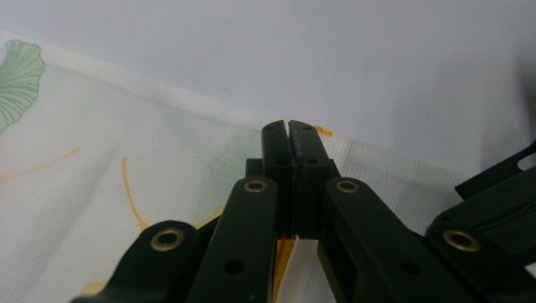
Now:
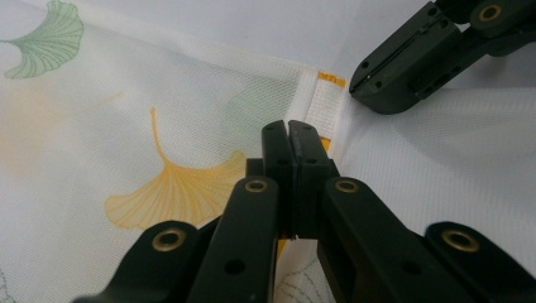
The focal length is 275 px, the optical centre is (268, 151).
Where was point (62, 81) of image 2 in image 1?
[17, 134]
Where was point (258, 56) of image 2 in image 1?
[242, 110]
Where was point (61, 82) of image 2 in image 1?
[15, 135]
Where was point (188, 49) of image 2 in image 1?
[166, 101]
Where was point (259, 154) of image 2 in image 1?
hidden
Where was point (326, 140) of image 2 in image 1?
hidden
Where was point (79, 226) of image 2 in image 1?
out of view
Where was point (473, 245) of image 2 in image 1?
on the gripper
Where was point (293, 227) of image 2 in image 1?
on the gripper
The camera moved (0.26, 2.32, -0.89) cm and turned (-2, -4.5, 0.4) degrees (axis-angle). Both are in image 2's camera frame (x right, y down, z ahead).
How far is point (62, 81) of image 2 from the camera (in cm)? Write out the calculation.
Same point in image 1: (17, 134)
Lens distortion: small
With the camera's turn undone = (17, 134) rotated by (2, 4.5, -0.4) degrees = (53, 127)
Parallax in y = 127 − 81 = 46 px
Pixels from centre = 127 − 151 = -24 px
Depth = (focal length × move down − pixels from centre × move ahead) / parallax = (275 × 2.32 − (-24) × (-0.89)) / 46 = (638 − 21.36) / 46 = 616.64 / 46 = 13.4 cm
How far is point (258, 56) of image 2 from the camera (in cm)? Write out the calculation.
Same point in image 1: (242, 110)
Lens distortion: small
With the camera's turn undone = (242, 110) rotated by (2, 4.5, -0.4) degrees = (263, 100)
Parallax in y = 100 − 56 = 44 px
Pixels from centre = 100 − 151 = -51 px
Depth = (focal length × move down − pixels from centre × move ahead) / parallax = (275 × 2.32 − (-51) × (-0.89)) / 44 = (638 − 45.39) / 44 = 592.61 / 44 = 13.5 cm
